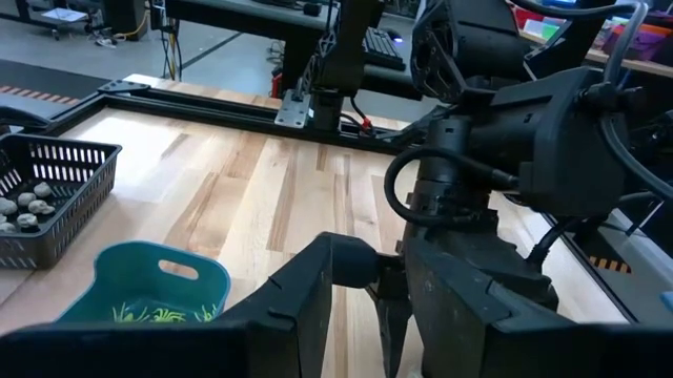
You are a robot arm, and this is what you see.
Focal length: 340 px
<question>To point my fingers straight at the teal bin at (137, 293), up or down in my image?</question>
<answer>Down.</answer>
<question>In this wrist-cam shot, is the teal bin right of the fingers?</question>
<answer>No.</answer>
<question>Find: distance between gripper tips and the black basket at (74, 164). [mm]</question>
<answer>Approximately 409 millimeters.</answer>
